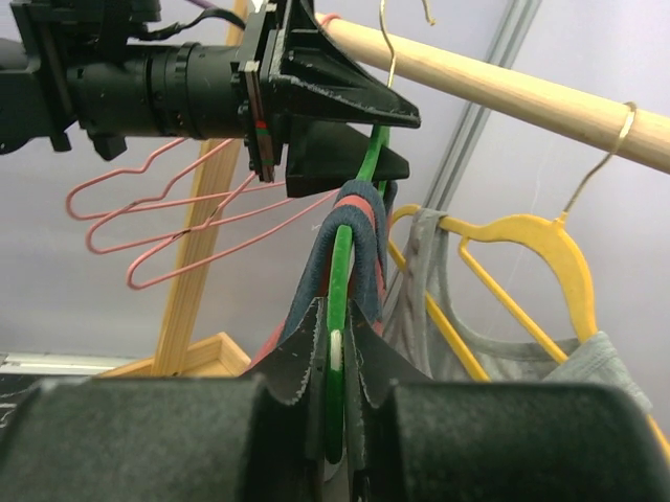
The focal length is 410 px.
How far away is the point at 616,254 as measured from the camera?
1.408 feet

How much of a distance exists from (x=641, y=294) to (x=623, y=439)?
1.517ft

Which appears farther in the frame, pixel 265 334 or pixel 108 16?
pixel 265 334

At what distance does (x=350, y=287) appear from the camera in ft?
0.498

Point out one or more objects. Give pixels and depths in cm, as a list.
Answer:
- navy strap (361, 224): 15.1 cm
- green bar (340, 272): 13.5 cm

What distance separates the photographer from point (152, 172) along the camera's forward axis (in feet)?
1.929

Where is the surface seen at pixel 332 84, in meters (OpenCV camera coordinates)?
(-0.004, -0.096, 0.229)

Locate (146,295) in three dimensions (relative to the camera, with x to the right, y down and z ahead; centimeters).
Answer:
(-32.4, 6.7, 68.5)

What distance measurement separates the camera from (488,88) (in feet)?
0.944

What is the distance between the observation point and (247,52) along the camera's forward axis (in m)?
0.223

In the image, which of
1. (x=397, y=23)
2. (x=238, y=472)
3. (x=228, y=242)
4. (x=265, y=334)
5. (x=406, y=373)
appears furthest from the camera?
(x=265, y=334)

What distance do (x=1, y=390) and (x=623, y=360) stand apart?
0.779m

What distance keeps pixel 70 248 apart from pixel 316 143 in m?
0.529

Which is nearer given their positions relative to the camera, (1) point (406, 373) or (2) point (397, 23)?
(1) point (406, 373)

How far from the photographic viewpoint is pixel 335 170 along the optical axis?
0.854 feet

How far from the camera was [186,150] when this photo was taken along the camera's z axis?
0.584m

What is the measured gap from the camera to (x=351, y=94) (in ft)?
0.726

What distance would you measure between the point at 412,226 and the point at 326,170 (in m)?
0.153
